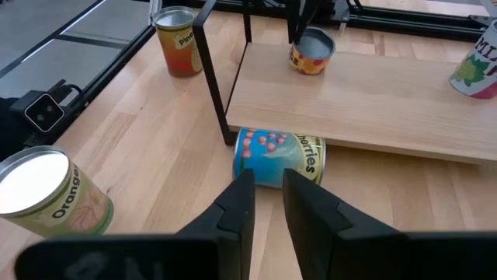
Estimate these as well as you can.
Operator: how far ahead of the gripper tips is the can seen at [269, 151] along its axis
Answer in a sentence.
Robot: Ignoring sideways offset, the can seen at [269, 151] is ahead of the fingertips along the approach axis by 16.2cm.
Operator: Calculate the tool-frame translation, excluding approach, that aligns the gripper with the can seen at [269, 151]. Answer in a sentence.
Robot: In gripper coordinates, pointing the fingers straight at the can seen at [269, 151] calls for a shift of 1.1cm right and 5.3cm down.
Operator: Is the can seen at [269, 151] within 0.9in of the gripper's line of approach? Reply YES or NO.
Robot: NO.
